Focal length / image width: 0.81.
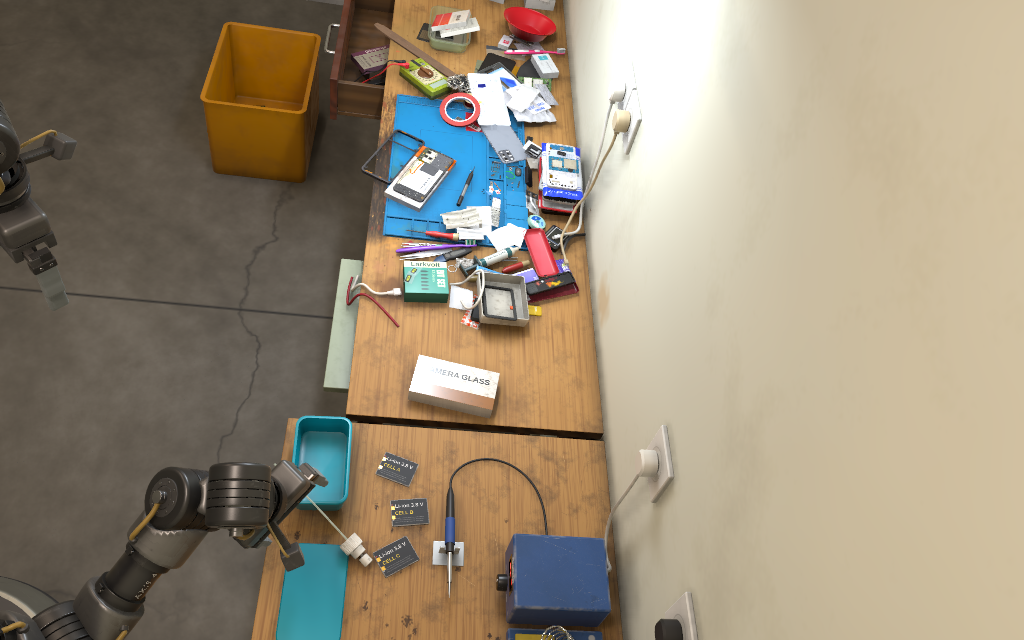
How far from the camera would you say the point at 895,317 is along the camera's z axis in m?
0.69

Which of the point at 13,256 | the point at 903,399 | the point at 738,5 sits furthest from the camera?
the point at 738,5

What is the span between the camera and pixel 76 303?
2351 millimetres

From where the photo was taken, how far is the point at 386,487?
137.7cm

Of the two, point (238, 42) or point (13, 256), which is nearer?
point (13, 256)

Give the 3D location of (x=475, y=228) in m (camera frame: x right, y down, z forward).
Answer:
(-0.076, -0.191, 1.748)

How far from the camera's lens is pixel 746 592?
903 mm

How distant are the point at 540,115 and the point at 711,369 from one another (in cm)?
110.0

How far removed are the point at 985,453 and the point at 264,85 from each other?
9.178 feet

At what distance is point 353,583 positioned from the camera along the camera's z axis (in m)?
1.27

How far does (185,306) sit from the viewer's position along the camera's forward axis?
2.41 metres

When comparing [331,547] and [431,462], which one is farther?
[431,462]

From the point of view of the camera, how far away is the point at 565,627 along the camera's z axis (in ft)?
4.24

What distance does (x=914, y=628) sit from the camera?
2.056ft

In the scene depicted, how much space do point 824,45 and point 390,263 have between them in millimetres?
1004

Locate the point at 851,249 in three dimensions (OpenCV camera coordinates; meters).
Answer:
(0.309, -0.064, 0.761)

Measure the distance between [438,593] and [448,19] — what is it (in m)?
1.44

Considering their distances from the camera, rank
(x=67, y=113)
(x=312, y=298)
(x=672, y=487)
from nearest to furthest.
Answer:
(x=672, y=487)
(x=312, y=298)
(x=67, y=113)

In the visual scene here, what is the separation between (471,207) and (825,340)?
1.10 metres

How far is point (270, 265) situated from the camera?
255.2 centimetres

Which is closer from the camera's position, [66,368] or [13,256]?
[13,256]

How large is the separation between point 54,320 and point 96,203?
0.45 m

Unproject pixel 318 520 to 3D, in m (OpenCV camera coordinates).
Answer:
(-0.306, 0.317, 1.323)
